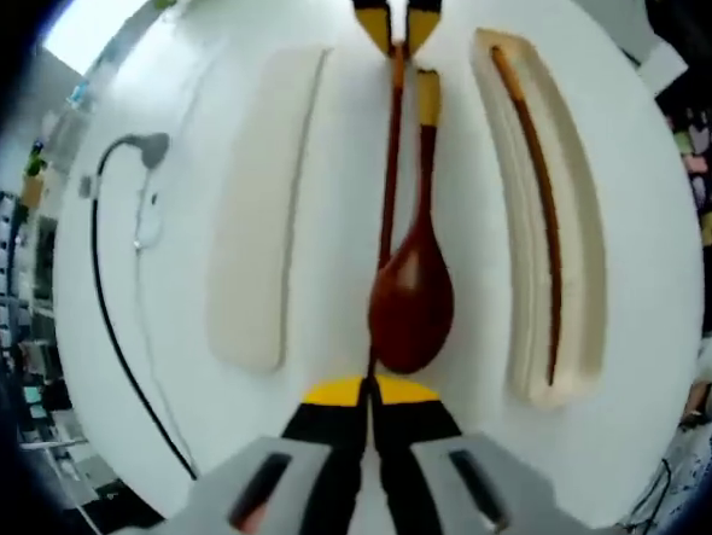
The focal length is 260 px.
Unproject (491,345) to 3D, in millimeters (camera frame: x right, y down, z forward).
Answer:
(68, 40, 110)

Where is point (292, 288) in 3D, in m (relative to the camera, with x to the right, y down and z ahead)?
(-0.034, 0.011, 0.131)

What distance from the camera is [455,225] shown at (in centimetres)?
11.8

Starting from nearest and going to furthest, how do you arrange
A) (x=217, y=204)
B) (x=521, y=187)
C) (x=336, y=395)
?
(x=336, y=395) → (x=521, y=187) → (x=217, y=204)

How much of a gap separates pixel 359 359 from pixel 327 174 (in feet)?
0.325

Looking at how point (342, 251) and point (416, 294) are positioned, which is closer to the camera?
point (416, 294)

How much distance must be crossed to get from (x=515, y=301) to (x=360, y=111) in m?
0.139

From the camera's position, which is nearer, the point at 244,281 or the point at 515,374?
the point at 515,374

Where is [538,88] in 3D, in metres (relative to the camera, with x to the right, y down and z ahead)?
(0.130, -0.130, 0.111)

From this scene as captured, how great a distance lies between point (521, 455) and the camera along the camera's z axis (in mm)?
98

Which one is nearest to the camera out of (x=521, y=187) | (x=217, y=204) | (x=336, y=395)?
(x=336, y=395)

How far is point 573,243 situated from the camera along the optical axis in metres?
0.104

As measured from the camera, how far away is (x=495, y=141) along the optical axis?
117 mm

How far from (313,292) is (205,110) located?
186 mm

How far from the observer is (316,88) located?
140mm

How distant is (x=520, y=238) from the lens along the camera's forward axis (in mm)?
111

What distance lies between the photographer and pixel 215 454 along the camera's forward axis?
0.441 ft

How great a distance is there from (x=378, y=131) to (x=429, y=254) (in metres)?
0.078

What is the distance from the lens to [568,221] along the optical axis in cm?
10.5

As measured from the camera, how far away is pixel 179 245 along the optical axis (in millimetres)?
149

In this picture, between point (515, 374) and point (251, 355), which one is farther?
point (251, 355)

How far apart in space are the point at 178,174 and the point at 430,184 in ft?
0.616

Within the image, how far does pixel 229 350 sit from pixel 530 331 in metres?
0.171
